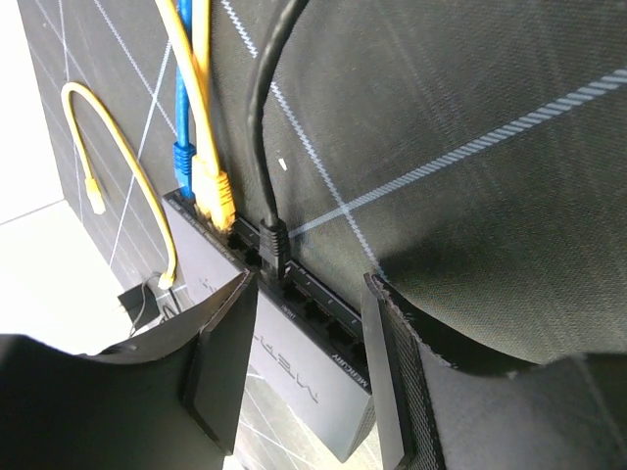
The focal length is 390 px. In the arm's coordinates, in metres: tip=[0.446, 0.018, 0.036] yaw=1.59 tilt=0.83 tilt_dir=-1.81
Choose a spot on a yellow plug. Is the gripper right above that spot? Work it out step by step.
Yellow plug: pixel (94, 195)
Spot straight below the gripper: (344, 256)
Gap right in the picture ≈ -0.382 m
Gap up in the picture ≈ -0.146 m (as if seen from straight overhead; perspective puts the point's pixel above the landing spot)
Picture right, in the arm's axes = (cos(yaw), sin(yaw)) = (cos(1.59), sin(1.59)) = (-0.019, 1.000)
Picture up, in the arm's axes = (-sin(yaw), cos(yaw)) = (-1.000, -0.019)
Move = gap right · picture right + gap up · picture up = -0.382 · (-0.019, 1.000) + (-0.146) · (-1.000, -0.019) = (0.153, -0.379) m
New position = tip + move = (0.446, 0.018) + (0.153, -0.379) = (0.599, -0.361) m
Length of the move = √(0.153² + (-0.379)²) = 0.409 m
Lined up (within 0.02 m)? 0.409 ≥ 0.02, so no
